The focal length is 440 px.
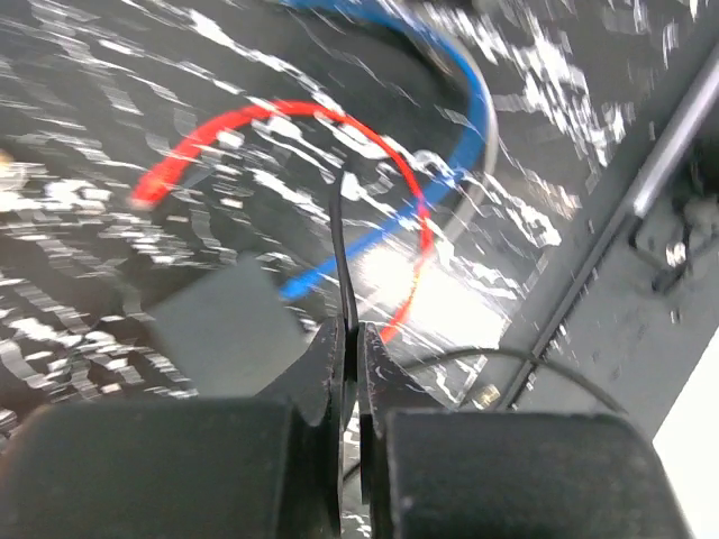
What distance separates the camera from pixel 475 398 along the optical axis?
0.37m

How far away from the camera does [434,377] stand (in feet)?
0.30

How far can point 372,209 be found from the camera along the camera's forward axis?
37.6 centimetres

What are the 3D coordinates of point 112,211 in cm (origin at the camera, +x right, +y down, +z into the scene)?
(-21.2, -5.3, 37.2)

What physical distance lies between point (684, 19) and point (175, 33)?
44.8 cm

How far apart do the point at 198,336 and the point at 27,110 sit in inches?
9.60

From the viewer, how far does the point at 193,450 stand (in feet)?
0.11

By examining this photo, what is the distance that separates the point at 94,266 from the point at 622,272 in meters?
0.45

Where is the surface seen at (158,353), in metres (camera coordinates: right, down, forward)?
(-0.172, 0.068, 0.370)

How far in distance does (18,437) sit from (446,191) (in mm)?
369

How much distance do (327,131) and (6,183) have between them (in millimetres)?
278

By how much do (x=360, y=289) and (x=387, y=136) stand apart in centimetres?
13.4

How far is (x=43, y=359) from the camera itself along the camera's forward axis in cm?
36.7

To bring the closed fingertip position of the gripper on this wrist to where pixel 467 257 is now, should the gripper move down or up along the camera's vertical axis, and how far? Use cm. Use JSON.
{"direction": "up", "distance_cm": 3.3}

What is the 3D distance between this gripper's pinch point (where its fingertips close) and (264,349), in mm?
241

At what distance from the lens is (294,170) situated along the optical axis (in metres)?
0.38

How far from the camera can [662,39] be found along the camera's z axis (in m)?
0.39

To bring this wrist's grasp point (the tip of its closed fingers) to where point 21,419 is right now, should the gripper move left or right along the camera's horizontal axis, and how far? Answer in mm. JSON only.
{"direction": "left", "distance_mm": 23}

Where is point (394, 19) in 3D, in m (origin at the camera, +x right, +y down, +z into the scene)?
(0.030, -0.222, 0.380)

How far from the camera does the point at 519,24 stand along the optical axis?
38.2cm

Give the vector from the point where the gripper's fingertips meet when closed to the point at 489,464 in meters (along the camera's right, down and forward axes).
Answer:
(0.014, -0.002, -0.109)

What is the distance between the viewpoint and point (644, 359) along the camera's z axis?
0.38 meters
